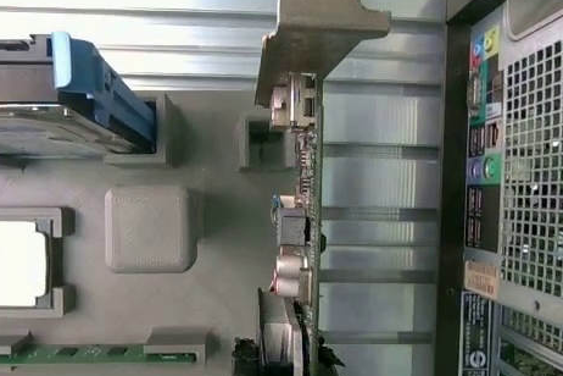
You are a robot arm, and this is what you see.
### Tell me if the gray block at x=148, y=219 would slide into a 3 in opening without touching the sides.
Yes.

